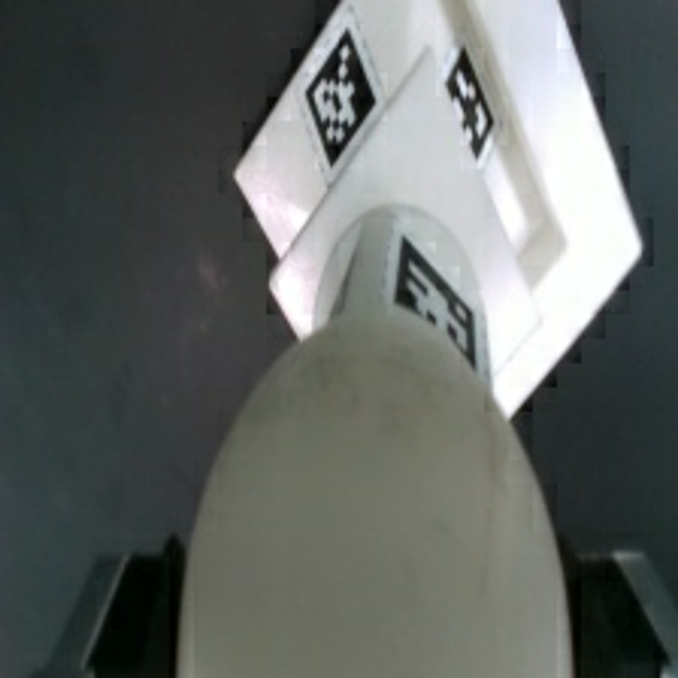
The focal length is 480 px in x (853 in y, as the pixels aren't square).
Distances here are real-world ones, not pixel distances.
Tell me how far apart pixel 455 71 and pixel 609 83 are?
6.4 centimetres

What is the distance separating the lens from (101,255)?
20.2cm

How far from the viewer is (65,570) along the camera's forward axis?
9.44 inches

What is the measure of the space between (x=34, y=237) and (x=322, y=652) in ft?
0.630

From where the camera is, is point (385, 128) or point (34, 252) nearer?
point (385, 128)

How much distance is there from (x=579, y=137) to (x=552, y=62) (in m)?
0.019

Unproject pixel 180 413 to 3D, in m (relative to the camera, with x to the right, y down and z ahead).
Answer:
(-0.075, 0.021, 0.221)

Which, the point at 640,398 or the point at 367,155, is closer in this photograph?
the point at 367,155

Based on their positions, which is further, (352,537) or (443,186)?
(443,186)

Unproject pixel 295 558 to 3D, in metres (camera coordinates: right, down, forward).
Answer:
(-0.007, 0.017, 0.065)

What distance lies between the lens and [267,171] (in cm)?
19.0

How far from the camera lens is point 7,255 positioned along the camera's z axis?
20.1 cm

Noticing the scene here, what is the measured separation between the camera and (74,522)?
233 mm

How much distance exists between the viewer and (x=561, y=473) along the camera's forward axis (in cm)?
23.1

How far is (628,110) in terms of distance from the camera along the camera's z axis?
0.629 ft

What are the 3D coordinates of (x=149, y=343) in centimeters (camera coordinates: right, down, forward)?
(-8.6, 0.3, 21.2)

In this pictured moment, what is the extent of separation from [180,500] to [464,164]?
165 millimetres

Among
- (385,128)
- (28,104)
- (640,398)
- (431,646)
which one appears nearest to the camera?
(431,646)

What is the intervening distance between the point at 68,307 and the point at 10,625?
0.113 metres

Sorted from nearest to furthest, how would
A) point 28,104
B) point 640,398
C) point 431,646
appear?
point 431,646, point 28,104, point 640,398

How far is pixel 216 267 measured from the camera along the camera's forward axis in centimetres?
20.5

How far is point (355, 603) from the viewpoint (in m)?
0.063

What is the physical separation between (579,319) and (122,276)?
18.8 centimetres
